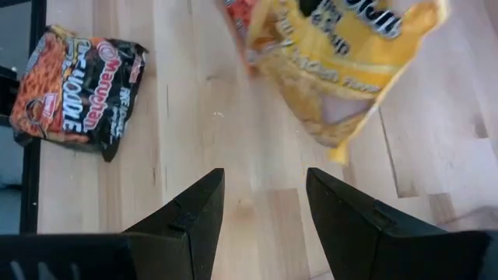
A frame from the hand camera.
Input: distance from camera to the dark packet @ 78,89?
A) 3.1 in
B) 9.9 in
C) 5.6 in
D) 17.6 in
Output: B)
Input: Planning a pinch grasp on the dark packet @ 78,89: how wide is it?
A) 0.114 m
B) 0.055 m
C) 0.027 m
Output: A)
